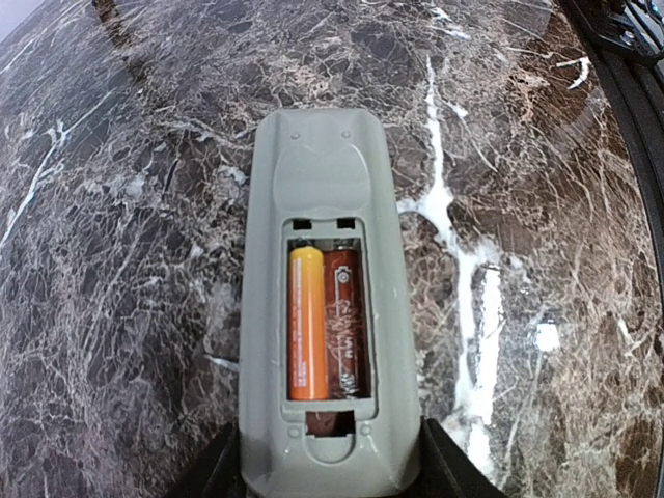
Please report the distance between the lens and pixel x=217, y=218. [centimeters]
Approximately 13.8 centimeters.
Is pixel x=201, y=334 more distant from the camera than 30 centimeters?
No.
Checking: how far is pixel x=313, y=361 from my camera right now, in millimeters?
It's about 88 millimeters away.
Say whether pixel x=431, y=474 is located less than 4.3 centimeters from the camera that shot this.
No.
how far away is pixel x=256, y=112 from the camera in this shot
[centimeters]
16.2 centimeters, roughly.
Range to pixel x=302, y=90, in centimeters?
Roughly 16.6 centimeters.
